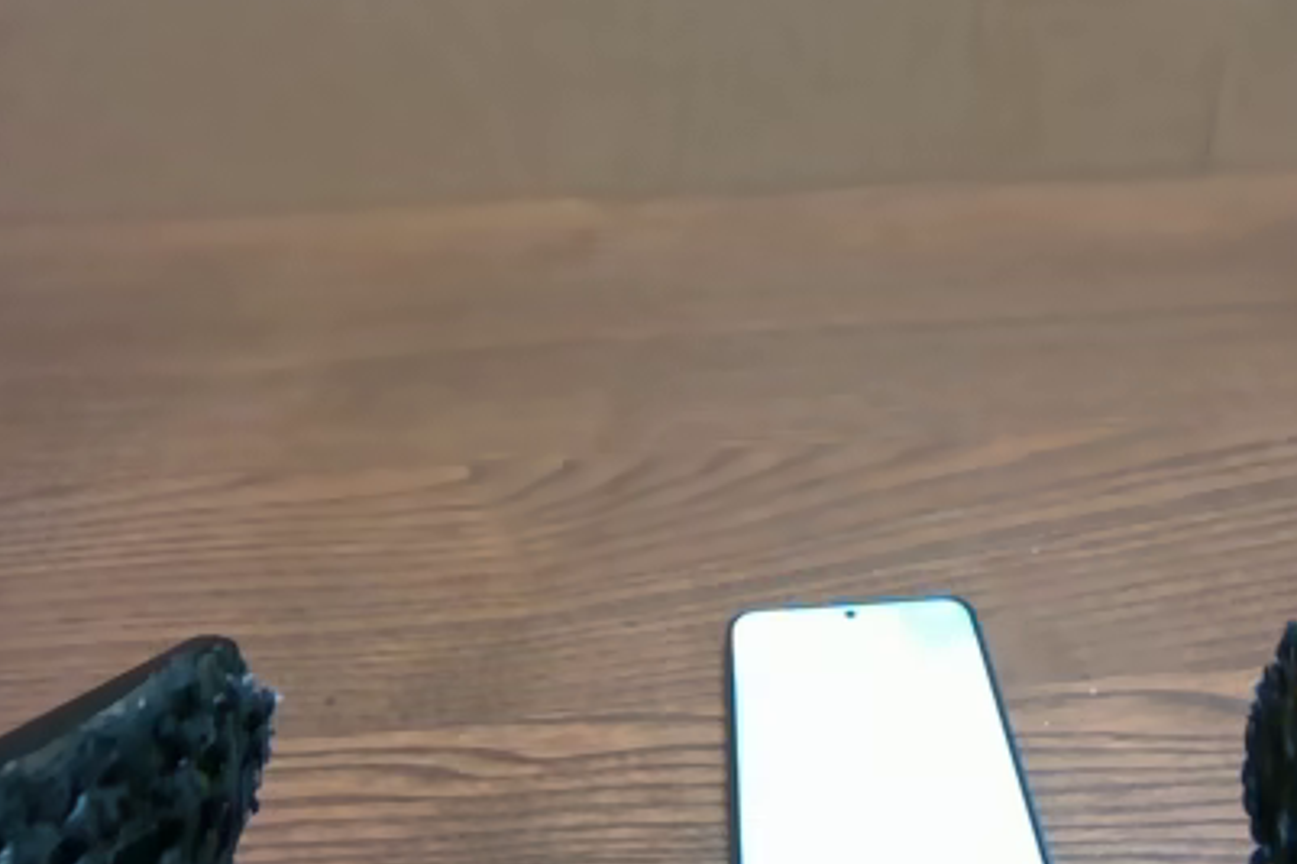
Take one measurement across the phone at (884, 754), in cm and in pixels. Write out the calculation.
Physical size ≈ 7.5 cm
Opposite edges: (734, 758), (1015, 751)
Apparent size = √((1015 − 734)² + (758 − 751)²) = 281 px
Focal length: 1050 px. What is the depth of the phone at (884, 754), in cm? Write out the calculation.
Distance = focal length × physical size / apparent size = 1050 × 7.5 / 281 = 28.0 cm
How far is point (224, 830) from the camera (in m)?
0.091
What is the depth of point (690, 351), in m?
0.474
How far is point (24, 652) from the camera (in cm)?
32.7
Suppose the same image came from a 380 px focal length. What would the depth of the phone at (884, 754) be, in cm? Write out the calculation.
Distance = focal length × physical size / apparent size = 380 × 7.5 / 281 = 10.1 cm
